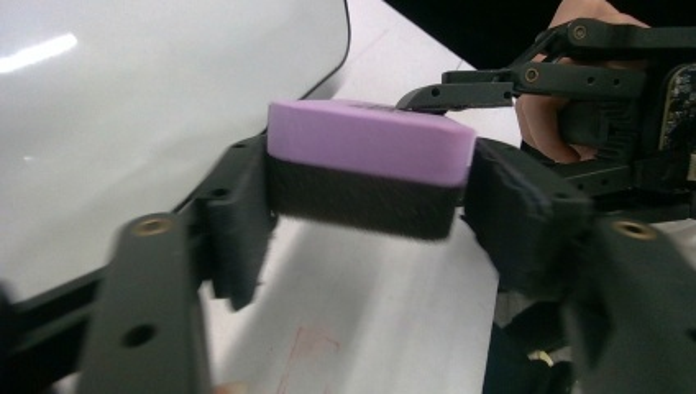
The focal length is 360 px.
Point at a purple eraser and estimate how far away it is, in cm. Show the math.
Position in the image: (366, 138)
Endpoints: (269, 123), (471, 155)
Size in the image = √((471 - 269)² + (155 - 123)²) = 205 px
Actual size ≈ 5.7 cm
Depth = focal length × actual size / size in the image = 360 × 5.7 / 205 = 10.0 cm
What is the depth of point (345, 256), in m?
0.223
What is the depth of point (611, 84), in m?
0.142
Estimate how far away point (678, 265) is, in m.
0.063
